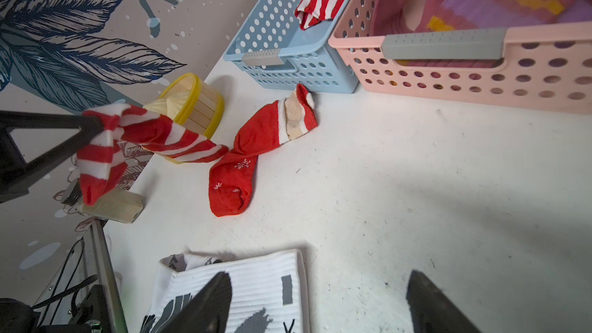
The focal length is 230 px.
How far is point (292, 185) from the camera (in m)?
0.280
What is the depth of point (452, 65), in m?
0.187
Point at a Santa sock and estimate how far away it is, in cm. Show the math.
Position in the image: (285, 119)
Edge pixels: (210, 207), (308, 92)
Span in the image = √((308 − 210)² + (207 − 92)²) = 151 px
Physical span ≈ 20.7 cm
Depth = focal length × physical span / span in the image = 230 × 20.7 / 151 = 31.5 cm
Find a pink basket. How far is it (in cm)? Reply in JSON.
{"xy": [565, 66], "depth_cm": 14.1}
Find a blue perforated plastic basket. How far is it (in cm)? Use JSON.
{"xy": [283, 55], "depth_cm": 25.5}
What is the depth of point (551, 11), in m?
0.177
